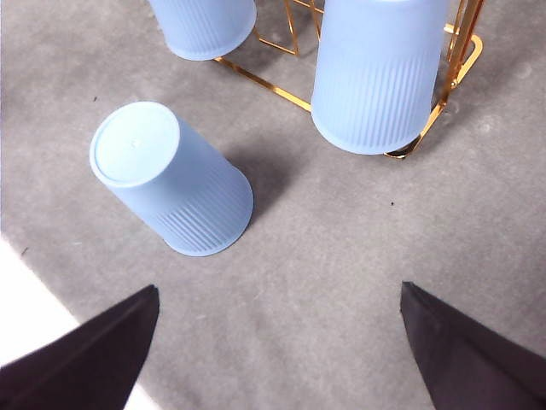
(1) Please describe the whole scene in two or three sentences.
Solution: Three light blue, ribbed cups are visible on or above a mottled grey surface, with one standing apart and two at a gold-coloured wire rack near the top edge. A white area fills the lower left corner. Two dark gripper fingers extend into view from the bottom edge.
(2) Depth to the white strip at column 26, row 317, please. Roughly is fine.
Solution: 0.31 meters
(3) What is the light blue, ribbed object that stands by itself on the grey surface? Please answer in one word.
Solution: Cup
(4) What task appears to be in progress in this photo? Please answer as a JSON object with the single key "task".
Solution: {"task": "moving cups to or from a wire rack"}
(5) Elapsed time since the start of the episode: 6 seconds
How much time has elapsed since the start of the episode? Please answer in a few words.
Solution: 6 seconds
